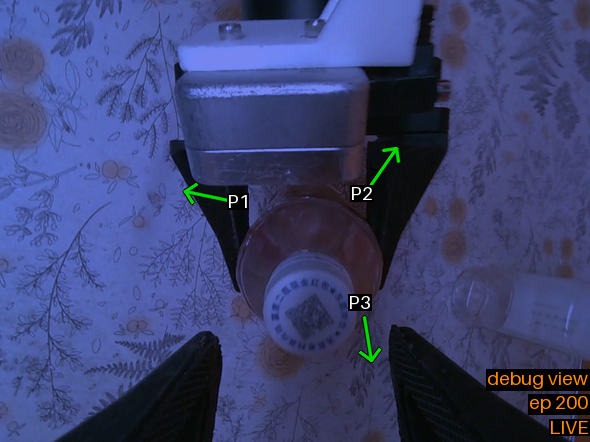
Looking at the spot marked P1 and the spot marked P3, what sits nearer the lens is the spot marked P1.
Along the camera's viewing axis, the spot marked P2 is 13.5 cm out.
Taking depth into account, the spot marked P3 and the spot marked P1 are 23.6 cm apart.
